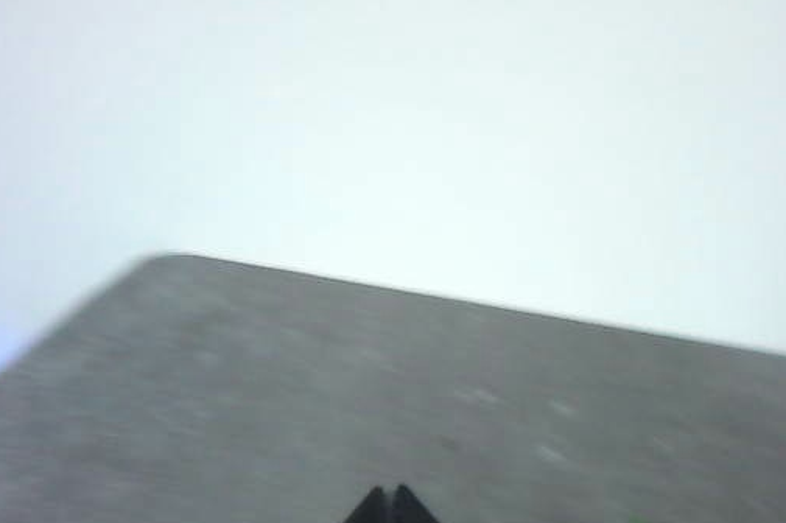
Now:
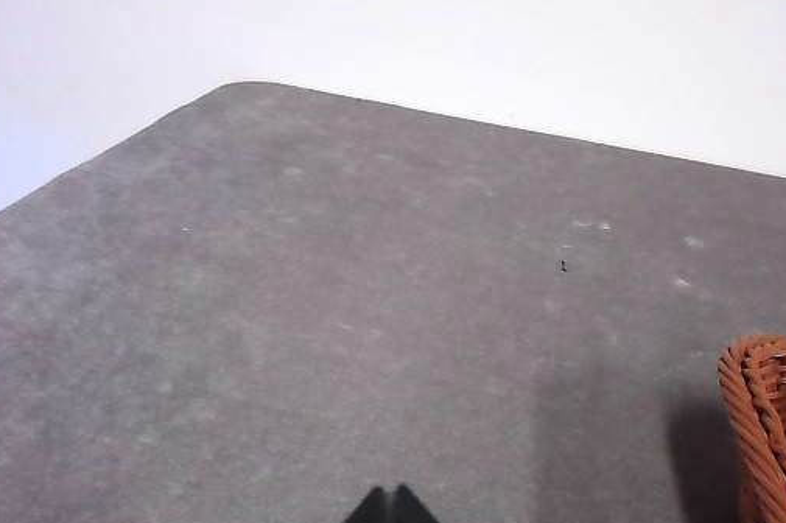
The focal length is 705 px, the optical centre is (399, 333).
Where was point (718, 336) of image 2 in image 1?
[579, 511]
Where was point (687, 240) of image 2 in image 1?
[556, 407]
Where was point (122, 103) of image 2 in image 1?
[39, 272]
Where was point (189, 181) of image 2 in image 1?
[108, 376]
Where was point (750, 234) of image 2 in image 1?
[609, 395]
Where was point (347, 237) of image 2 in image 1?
[257, 428]
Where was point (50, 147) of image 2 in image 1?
out of view
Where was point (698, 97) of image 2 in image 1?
[562, 267]
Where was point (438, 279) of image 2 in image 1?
[338, 468]
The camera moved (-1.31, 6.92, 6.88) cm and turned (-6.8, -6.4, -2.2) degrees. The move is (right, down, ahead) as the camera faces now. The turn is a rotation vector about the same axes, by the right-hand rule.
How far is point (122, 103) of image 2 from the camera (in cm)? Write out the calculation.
Same point in image 1: (39, 272)
Lens distortion: small
Corrected for the turn = (39, 272) rotated by (6.8, 6.4, 2.2) degrees = (132, 179)
Shift in y = 179 - 103 = 76 px
Pixels from centre = 179 - 333 = -154 px
Depth = (focal length * move down - pixels from centre * move ahead) / shift = (705 * 6.92 - (-154) * 6.88) / 76 = (4878.6 - (-1059.52)) / 76 = 5938.12 / 76 = 78.1 cm
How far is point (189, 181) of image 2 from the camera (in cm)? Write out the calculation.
Same point in image 1: (108, 376)
Lens distortion: small
Corrected for the turn = (108, 376) rotated by (6.8, 6.4, 2.2) degrees = (197, 283)
Shift in y = 283 - 181 = 102 px
Pixels from centre = 283 - 333 = -50 px
Depth = (focal length * move down - pixels from centre * move ahead) / shift = (705 * 6.92 - (-50) * 6.88) / 102 = (4878.6 - (-344)) / 102 = 5222.6 / 102 = 51.2 cm
